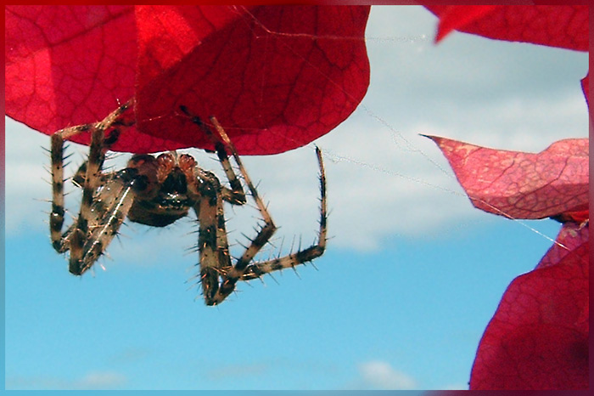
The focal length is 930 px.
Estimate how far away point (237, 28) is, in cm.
7.7
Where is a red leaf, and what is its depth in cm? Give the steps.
Location: (189, 70)
Edges: (6, 67), (367, 75)
Span in pixels = √((367 - 6)² + (75 - 67)²) = 361 px
Real span ≈ 3.2 cm
Distance = focal length · real span / span in pixels = 930 · 3.2 / 361 = 8.2 cm
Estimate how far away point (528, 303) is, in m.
0.08
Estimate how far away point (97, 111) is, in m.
0.09
